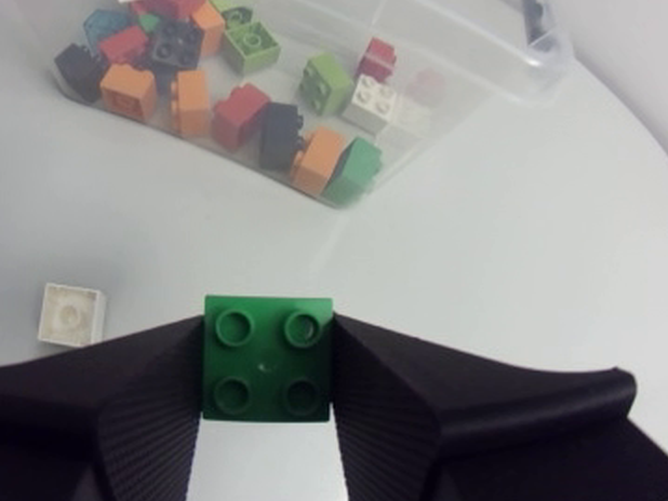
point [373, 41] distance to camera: 13.3 cm
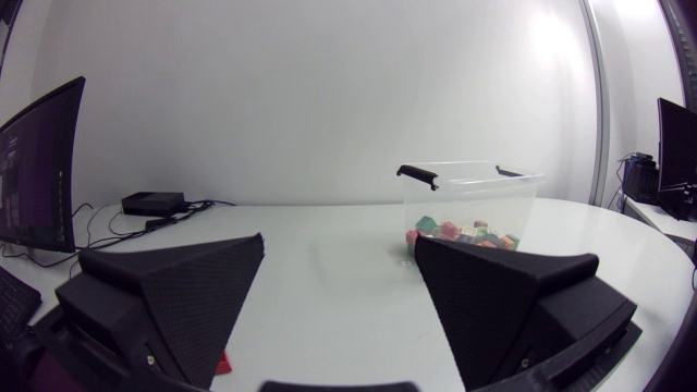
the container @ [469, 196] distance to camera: 32.9 cm
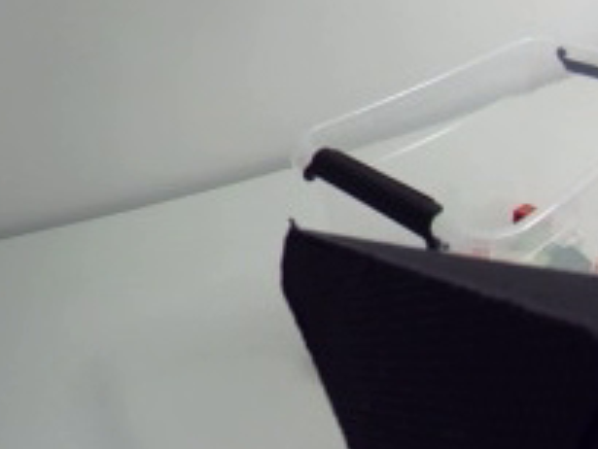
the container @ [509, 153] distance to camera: 57.0 cm
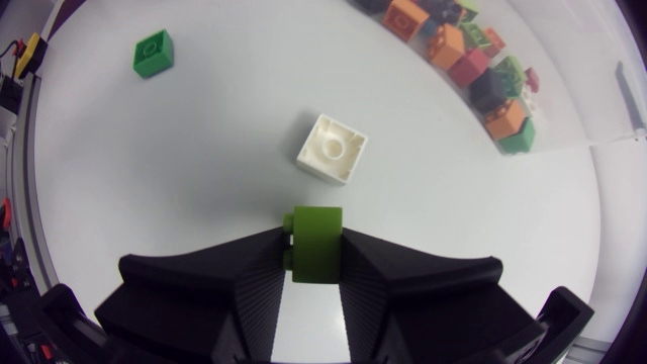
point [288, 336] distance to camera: 12.7 cm
